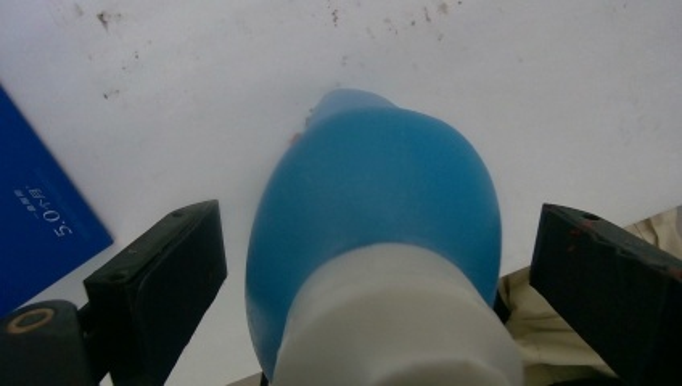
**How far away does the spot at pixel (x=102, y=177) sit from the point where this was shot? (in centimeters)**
Maybe 25.4 cm.

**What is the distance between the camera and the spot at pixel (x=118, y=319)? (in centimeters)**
It's about 6.1 cm away.

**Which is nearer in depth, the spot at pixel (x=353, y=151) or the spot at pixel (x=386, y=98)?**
The spot at pixel (x=353, y=151) sits closer.

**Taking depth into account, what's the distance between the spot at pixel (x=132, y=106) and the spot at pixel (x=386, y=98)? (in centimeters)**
That's roughly 17.8 cm.

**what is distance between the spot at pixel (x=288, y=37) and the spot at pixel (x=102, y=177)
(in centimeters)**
It's about 16.9 cm.

